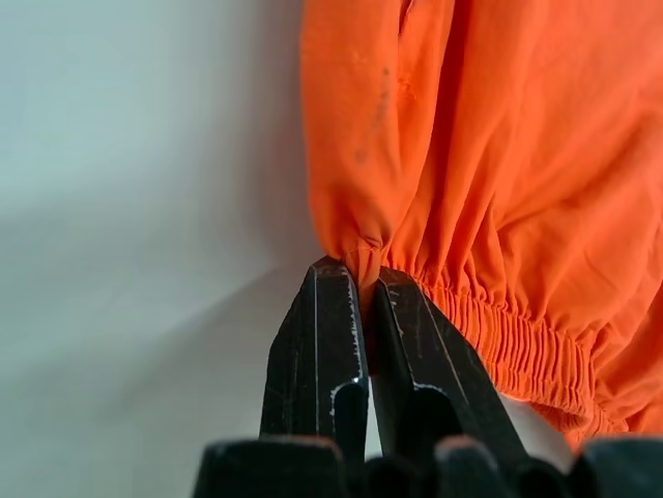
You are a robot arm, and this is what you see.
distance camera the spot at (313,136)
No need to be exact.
approx. 80 mm
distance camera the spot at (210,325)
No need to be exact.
approx. 103 mm
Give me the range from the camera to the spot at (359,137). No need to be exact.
approx. 77 mm
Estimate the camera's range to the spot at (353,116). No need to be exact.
approx. 75 mm
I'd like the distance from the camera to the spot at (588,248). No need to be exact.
approx. 128 mm
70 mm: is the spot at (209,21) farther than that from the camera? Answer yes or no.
yes
